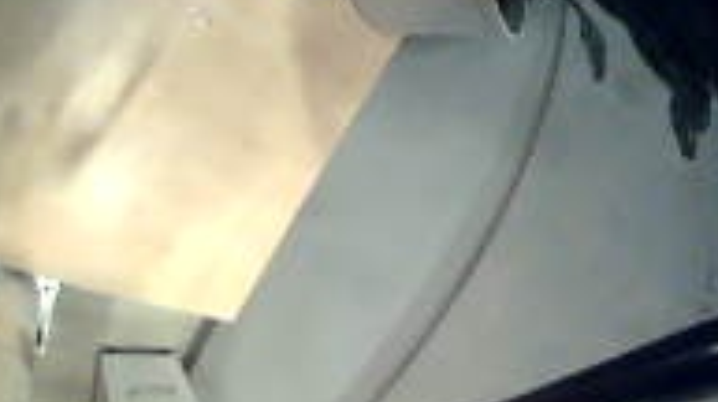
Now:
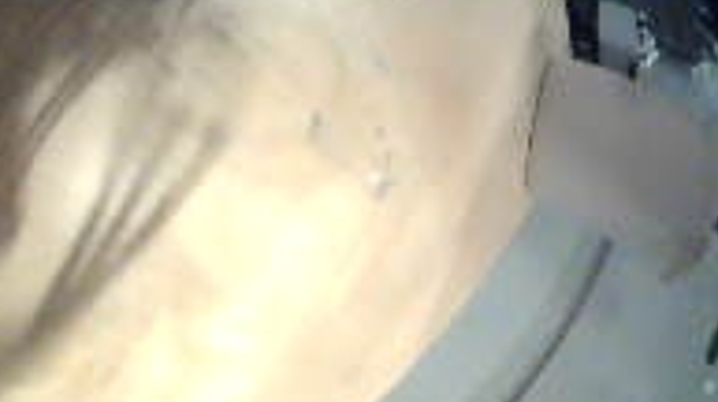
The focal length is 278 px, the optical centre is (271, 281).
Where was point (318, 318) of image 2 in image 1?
[198, 84]
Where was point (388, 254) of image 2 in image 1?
[230, 53]
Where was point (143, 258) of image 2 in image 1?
[116, 52]
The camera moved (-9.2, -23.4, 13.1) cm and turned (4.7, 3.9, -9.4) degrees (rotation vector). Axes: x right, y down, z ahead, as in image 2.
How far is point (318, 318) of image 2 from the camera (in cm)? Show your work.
In image 1: (198, 84)
Lens distortion: too large to triangulate
Depth by eye ≈ 15.2 cm
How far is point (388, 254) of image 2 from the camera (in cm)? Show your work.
In image 1: (230, 53)
Lens distortion: too large to triangulate
Depth by eye ≈ 15.5 cm
